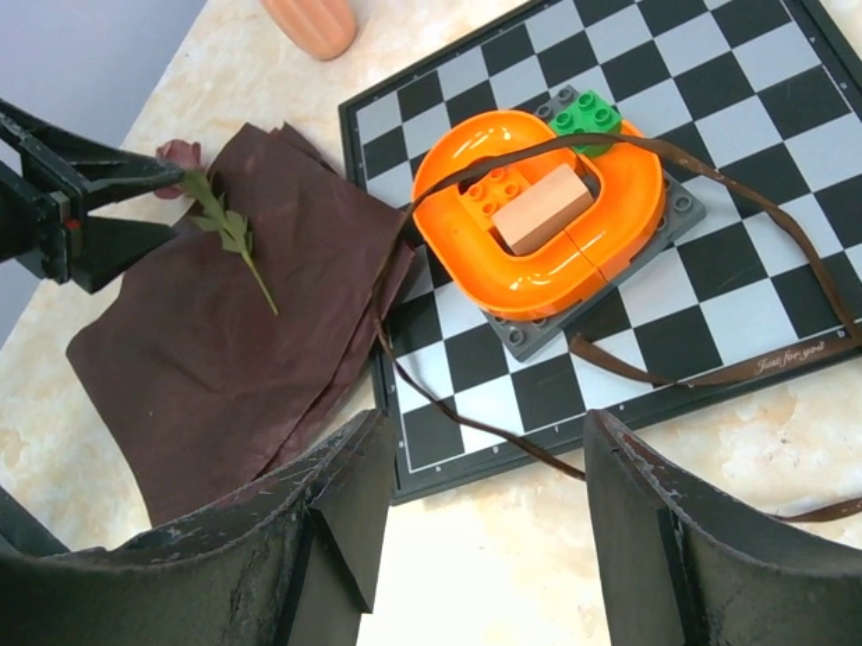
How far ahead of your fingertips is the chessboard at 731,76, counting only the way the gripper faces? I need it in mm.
about 255 mm
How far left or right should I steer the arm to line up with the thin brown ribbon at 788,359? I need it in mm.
right by 134 mm
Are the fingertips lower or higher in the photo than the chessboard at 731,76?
lower
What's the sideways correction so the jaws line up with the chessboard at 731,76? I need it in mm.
right by 137 mm
